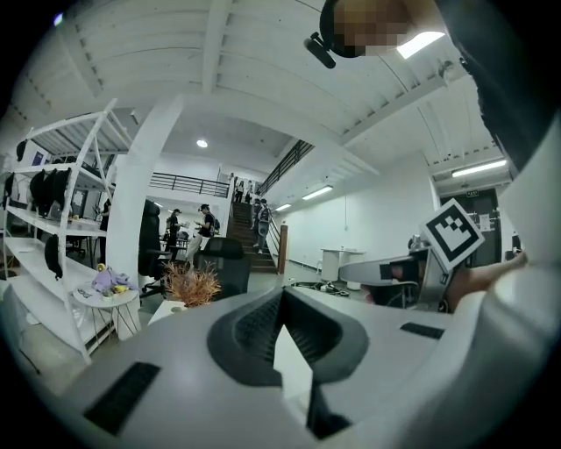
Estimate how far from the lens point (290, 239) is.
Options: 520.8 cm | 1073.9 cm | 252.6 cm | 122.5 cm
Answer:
520.8 cm
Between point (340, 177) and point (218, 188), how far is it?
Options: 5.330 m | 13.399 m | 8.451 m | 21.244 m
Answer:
5.330 m
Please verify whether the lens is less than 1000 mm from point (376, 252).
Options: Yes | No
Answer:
No
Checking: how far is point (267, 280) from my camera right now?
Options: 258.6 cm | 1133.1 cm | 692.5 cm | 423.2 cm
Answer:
258.6 cm
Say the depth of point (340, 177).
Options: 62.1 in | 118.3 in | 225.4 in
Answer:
118.3 in
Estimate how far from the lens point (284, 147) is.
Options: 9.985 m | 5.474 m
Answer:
5.474 m
